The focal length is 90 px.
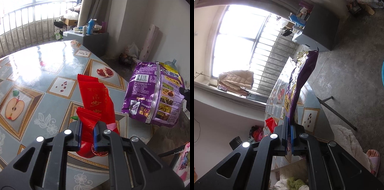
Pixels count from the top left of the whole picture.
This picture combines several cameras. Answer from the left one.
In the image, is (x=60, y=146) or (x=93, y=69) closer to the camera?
(x=60, y=146)

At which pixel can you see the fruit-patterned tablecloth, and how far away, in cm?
[28,76], 22.8 cm

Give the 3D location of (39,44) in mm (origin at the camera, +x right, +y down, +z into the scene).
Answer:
(-1205, -1112, 1475)

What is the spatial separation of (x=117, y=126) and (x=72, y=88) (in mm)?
142

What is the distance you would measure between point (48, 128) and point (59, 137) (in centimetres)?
10.8

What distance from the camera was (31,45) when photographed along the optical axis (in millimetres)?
1453

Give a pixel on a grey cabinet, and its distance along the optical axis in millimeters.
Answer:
(87, 39), 835 millimeters

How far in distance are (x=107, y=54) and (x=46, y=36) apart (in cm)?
154.2

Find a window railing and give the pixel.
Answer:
(18, 33)

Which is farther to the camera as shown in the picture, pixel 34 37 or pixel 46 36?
pixel 46 36

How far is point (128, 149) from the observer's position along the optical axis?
0.064m

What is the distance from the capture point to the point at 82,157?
0.424ft

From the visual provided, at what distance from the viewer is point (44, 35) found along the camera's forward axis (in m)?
1.499

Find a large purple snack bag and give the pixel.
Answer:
[154,95]

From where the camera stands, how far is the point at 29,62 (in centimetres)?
27.5

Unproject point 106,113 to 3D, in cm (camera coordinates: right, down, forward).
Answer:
(1.5, 2.4, 11.2)

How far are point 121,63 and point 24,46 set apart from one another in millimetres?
2118

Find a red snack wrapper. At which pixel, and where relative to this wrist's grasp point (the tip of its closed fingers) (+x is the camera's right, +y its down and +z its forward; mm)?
(94, 99), offset (10, -27, -24)

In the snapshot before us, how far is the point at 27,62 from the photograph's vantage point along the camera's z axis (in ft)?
0.901

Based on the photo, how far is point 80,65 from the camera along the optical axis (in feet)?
0.955

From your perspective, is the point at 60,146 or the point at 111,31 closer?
the point at 60,146

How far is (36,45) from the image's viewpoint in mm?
1455
